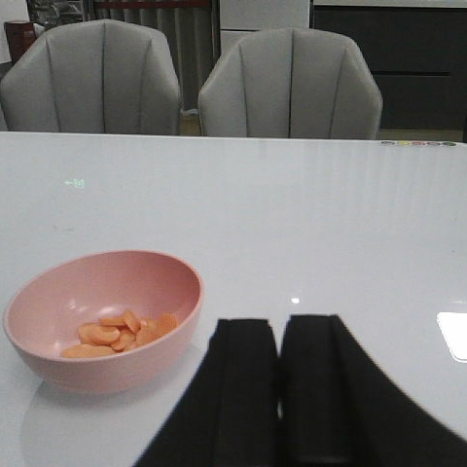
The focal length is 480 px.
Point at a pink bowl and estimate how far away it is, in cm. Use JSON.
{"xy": [89, 287], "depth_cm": 39.3}
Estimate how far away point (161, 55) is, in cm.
128.9
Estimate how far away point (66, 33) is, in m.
1.314
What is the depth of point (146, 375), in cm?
31.5
